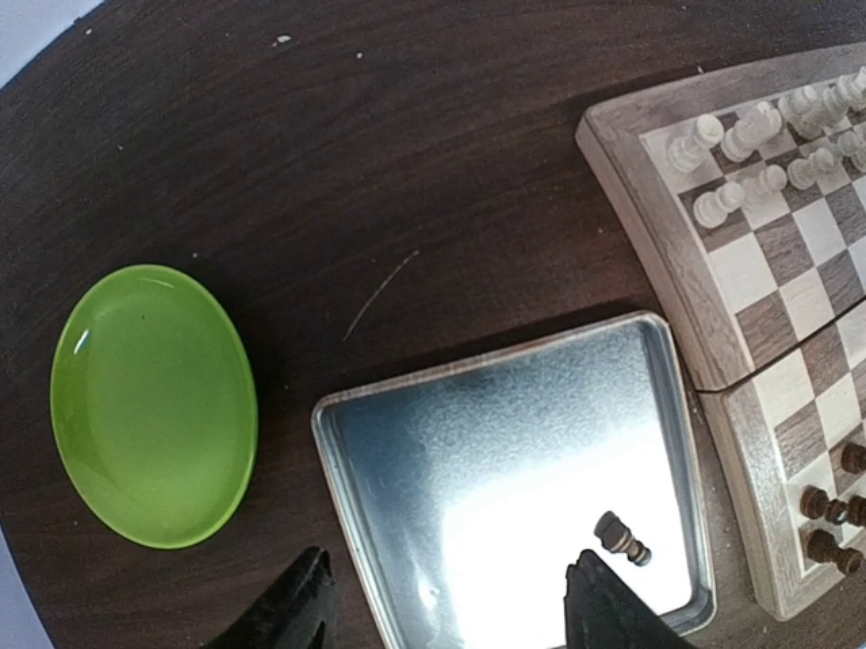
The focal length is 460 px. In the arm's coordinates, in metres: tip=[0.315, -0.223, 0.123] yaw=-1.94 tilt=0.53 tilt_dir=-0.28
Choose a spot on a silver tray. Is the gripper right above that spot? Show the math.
Silver tray: pixel (476, 469)
Where the gripper would land: (462, 476)
Offset right in the picture ~ 0.007 m
Offset up in the picture ~ 0.003 m
Picture right, in the arm's axes = (cos(yaw), sin(yaw)) = (cos(-1.94), sin(-1.94)) = (-0.361, -0.933)
Picture up, in the arm's axes = (-sin(yaw), cos(yaw)) = (0.933, -0.361)
Move = offset right * picture right + offset up * picture up = 0.007 * (-0.361, -0.933) + 0.003 * (0.933, -0.361) = (0.000, -0.008) m
New position = tip + move = (0.315, -0.223) + (0.000, -0.008) = (0.315, -0.231) m
Length of the move = sqrt(0.000**2 + (-0.008)**2) = 0.008 m
Lined up (within 0.02 m)? 0.008 < 0.02, so yes
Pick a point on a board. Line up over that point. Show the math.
Board: pixel (762, 291)
Where the gripper would land: (462, 476)
Offset right in the picture ~ 0.141 m
Offset up in the picture ~ 0.082 m
Picture right, in the arm's axes = (cos(yaw), sin(yaw)) = (cos(-1.94), sin(-1.94)) = (-0.361, -0.933)
Picture up, in the arm's axes = (-sin(yaw), cos(yaw)) = (0.933, -0.361)
Move = offset right * picture right + offset up * picture up = 0.141 * (-0.361, -0.933) + 0.082 * (0.933, -0.361) = (0.026, -0.161) m
New position = tip + move = (0.315, -0.223) + (0.026, -0.161) = (0.341, -0.384) m
Length of the move = sqrt(0.026**2 + (-0.161)**2) = 0.163 m
Already lined up (within 0.02 m)? 0.163 >= 0.02, so no
